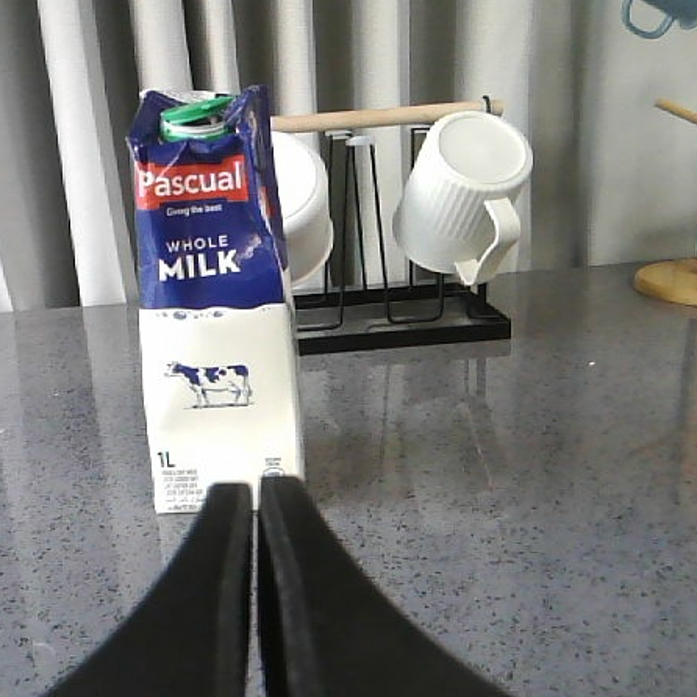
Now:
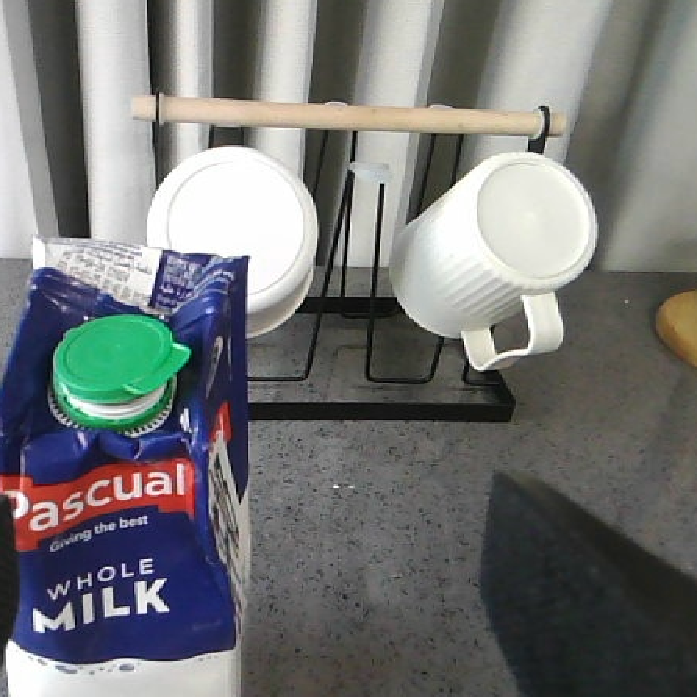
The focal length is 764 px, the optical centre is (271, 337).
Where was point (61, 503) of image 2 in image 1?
[171, 180]
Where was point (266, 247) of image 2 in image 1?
[291, 187]
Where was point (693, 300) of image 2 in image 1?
[662, 266]
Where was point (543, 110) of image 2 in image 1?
[485, 98]
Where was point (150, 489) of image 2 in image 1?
[221, 185]
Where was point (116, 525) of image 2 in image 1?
[203, 209]
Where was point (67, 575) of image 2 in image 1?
[177, 237]
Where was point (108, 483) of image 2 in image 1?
[196, 178]
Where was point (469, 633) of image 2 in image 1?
[481, 428]
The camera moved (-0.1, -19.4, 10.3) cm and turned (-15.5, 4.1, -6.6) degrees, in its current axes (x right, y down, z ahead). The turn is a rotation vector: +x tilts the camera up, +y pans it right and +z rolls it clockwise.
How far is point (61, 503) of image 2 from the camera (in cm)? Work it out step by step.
In image 1: (171, 180)
Lens distortion: small
Without the rotation = (171, 180) rotated by (15.5, -4.1, 6.6) degrees = (135, -73)
Parallax in y = -73 - 503 = -576 px
Pixels from centre = -73 - 337 = -410 px
Depth = (focal length · move down - pixels from centre · move ahead) / parallax = (764 · (-19.4) - (-410) · 10.3) / (-576) = (-14821.6 - (-4223)) / (-576) = -10598.6 / (-576) = 18.4 cm
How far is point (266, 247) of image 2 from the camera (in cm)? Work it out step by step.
In image 1: (291, 187)
Lens distortion: small
Without the rotation = (291, 187) rotated by (15.5, -4.1, 6.6) degrees = (267, -45)
Parallax in y = -45 - 247 = -292 px
Pixels from centre = -45 - 337 = -382 px
Depth = (focal length · move down - pixels from centre · move ahead) / parallax = (764 · (-19.4) - (-382) · 10.3) / (-292) = (-14821.6 - (-3934.6)) / (-292) = -10887 / (-292) = 37.3 cm
